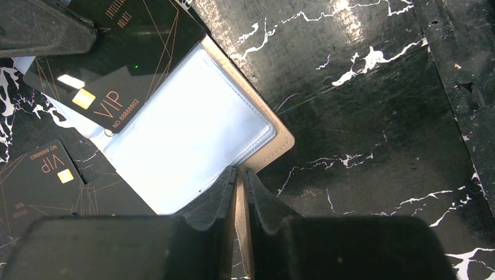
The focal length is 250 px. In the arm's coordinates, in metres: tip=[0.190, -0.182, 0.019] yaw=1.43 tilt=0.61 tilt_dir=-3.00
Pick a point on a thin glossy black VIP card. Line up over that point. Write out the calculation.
Thin glossy black VIP card: pixel (111, 76)
Spot straight below the gripper: (240, 169)
Error right in the image ≈ -0.068 m
Error up in the image ≈ 0.054 m
Image right, in the arm's axes = (cos(yaw), sin(yaw)) = (cos(1.43), sin(1.43)) = (0.140, 0.990)
Image up, in the arm's axes = (-sin(yaw), cos(yaw)) = (-0.990, 0.140)
Move = error right × image right + error up × image up = -0.068 × (0.140, 0.990) + 0.054 × (-0.990, 0.140) = (-0.063, -0.060) m
Goal = tip + move = (0.190, -0.182) + (-0.063, -0.060) = (0.127, -0.242) m
Distance to move = √((-0.063)² + (-0.060)²) = 0.087 m
Already lined up (within 0.02 m)? 0.087 ≥ 0.02, so no
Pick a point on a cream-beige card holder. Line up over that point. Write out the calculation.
Cream-beige card holder: pixel (284, 136)
Spot straight below the gripper: (240, 169)
Error right in the image ≈ 0.025 m
Error up in the image ≈ 0.022 m
Image right, in the arm's axes = (cos(yaw), sin(yaw)) = (cos(1.43), sin(1.43)) = (0.140, 0.990)
Image up, in the arm's axes = (-sin(yaw), cos(yaw)) = (-0.990, 0.140)
Move = error right × image right + error up × image up = 0.025 × (0.140, 0.990) + 0.022 × (-0.990, 0.140) = (-0.018, 0.028) m
Goal = tip + move = (0.190, -0.182) + (-0.018, 0.028) = (0.172, -0.154) m
Distance to move = √((-0.018)² + 0.028²) = 0.033 m
Already lined up (within 0.02 m)? 0.033 ≥ 0.02, so no
